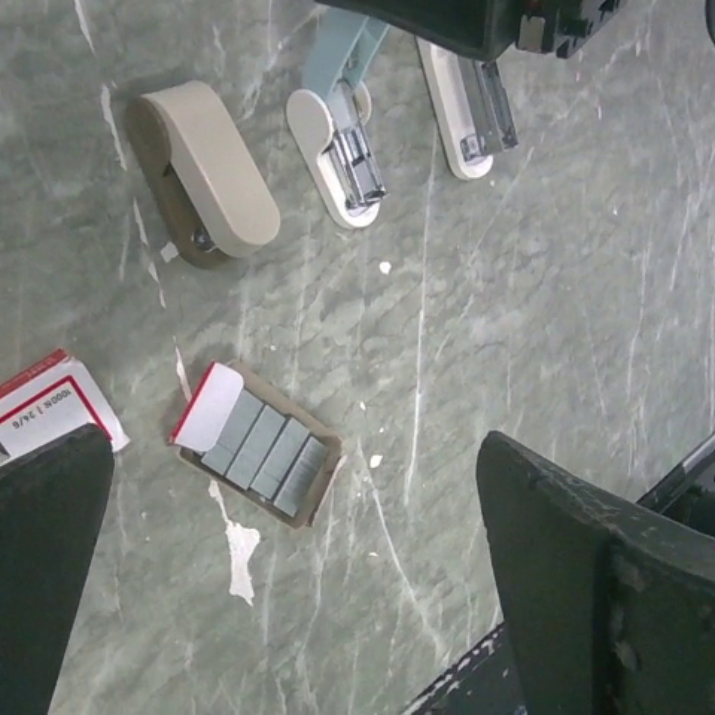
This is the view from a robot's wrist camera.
Query: The beige stapler at (201, 175) is on the left or the right of the end effector?
Result: left
Query: find the forward offset of the beige stapler at (201, 175) from the fingertips along the approach axis
[cm] Number only.
Result: 10.5
